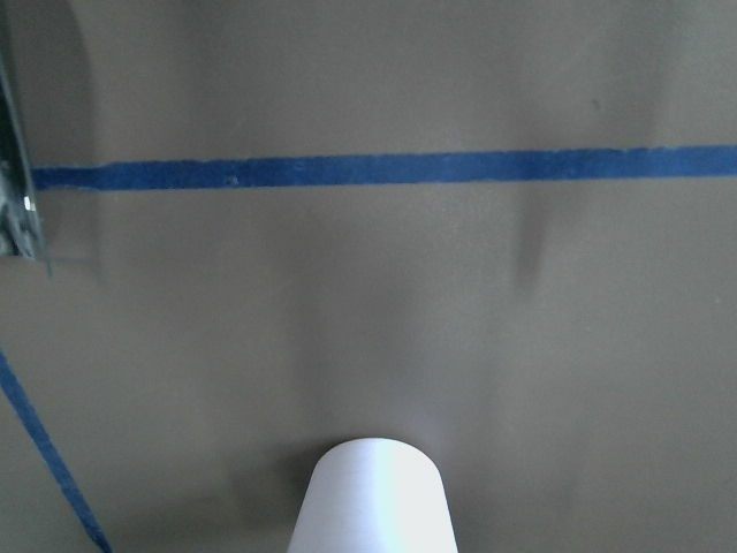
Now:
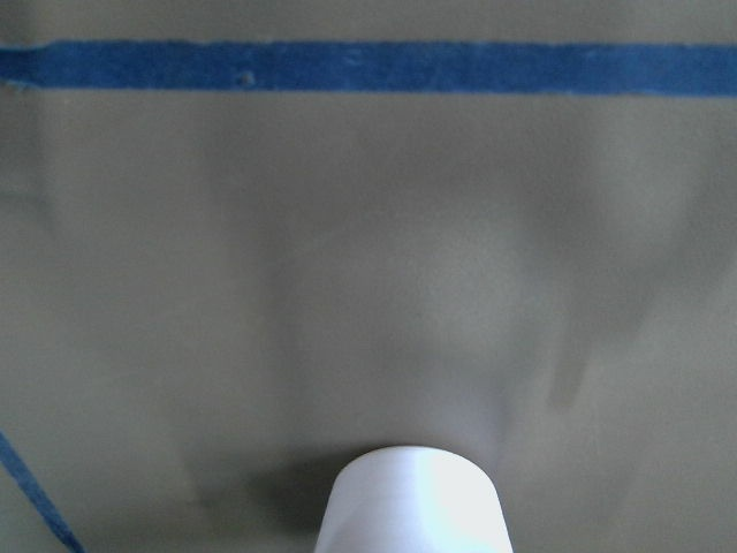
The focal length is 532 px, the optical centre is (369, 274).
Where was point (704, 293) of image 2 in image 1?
[558, 308]
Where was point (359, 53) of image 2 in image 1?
[303, 163]
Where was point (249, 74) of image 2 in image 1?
[234, 178]
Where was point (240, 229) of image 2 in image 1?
[232, 277]
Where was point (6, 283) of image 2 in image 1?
[66, 323]
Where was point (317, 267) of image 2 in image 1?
[287, 301]
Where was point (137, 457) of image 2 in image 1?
[158, 460]
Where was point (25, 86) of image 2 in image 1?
[90, 190]
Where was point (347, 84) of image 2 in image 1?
[297, 182]
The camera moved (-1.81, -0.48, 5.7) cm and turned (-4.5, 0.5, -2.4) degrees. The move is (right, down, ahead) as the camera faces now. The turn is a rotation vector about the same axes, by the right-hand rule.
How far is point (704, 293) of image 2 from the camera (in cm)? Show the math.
Same point in image 1: (558, 308)
Lens distortion: small
Corrected for the turn = (558, 308) rotated by (4.5, -0.5, 2.4) degrees = (552, 274)
Disparity in x = 552 - 704 = -152 px
Pixels from centre = 552 - 369 = 183 px
Depth = (focal length · move right - pixels from centre · move ahead) / disparity = (532 · (-1.81) - 183 · 5.7) / (-152) = (-962.92 - 1043.1) / (-152) = -2006.02 / (-152) = 13.2 cm
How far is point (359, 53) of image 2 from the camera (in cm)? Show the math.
Same point in image 1: (303, 163)
Lens distortion: small
Corrected for the turn = (303, 163) rotated by (4.5, -0.5, 2.4) degrees = (303, 116)
Disparity in y = 116 - 53 = 63 px
Pixels from centre = 116 - 274 = -158 px
Depth = (focal length · move down - pixels from centre · move ahead) / disparity = (532 · (-0.48) - (-158) · 5.7) / 63 = (-255.36 - (-900.6)) / 63 = 645.24 / 63 = 10.2 cm
